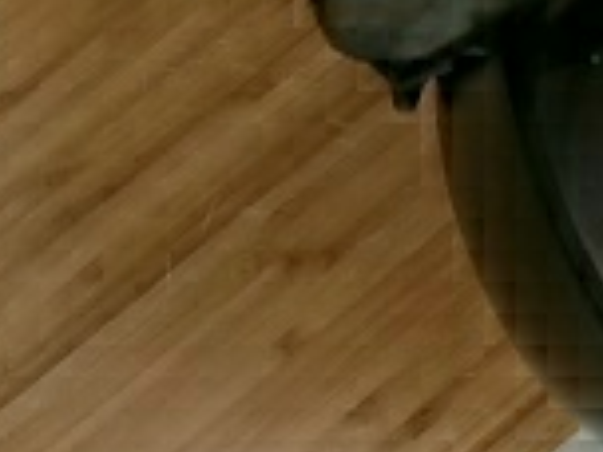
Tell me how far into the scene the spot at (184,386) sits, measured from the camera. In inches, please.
17.0 inches

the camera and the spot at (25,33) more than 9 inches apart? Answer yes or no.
yes

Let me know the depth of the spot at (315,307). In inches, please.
17.3 inches

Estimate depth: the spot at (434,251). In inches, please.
17.4 inches

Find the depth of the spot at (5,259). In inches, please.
17.4 inches

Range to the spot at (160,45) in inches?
18.2 inches

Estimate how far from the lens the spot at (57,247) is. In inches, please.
17.5 inches

